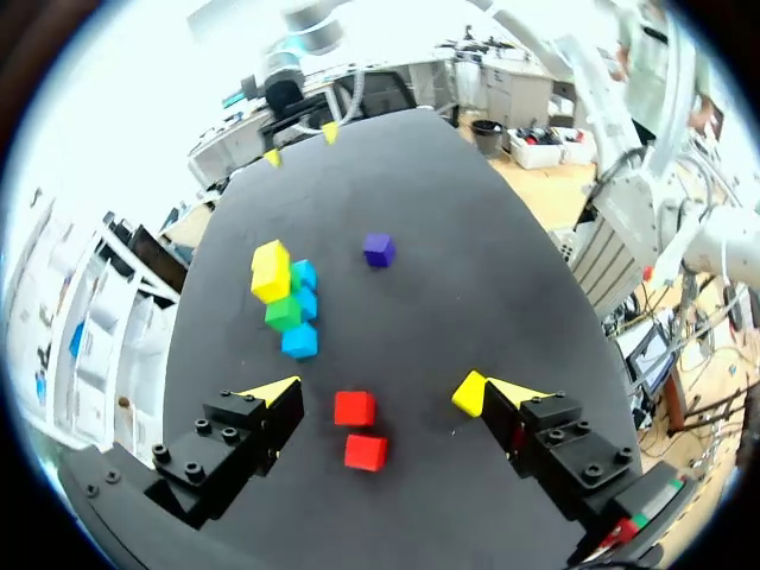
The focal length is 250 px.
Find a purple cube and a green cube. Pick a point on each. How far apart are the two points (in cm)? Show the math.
Purple cube: at (378, 244), depth: about 30.8 cm
Green cube: at (283, 314), depth: about 24.4 cm
Offset across the image: about 12.7 cm
Depth offset = 30.8 - 24.4 = 6.4 cm
Total distance = sqrt(offset across the image^2 + depth offset^2) = sqrt(12.7^2 + 6.4^2) = 14.2 cm
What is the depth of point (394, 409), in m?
0.231
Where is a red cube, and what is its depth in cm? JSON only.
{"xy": [365, 450], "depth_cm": 18.7}
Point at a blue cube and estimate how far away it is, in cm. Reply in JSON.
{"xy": [299, 341], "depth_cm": 25.8}
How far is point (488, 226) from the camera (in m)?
0.330
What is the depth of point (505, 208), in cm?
34.3
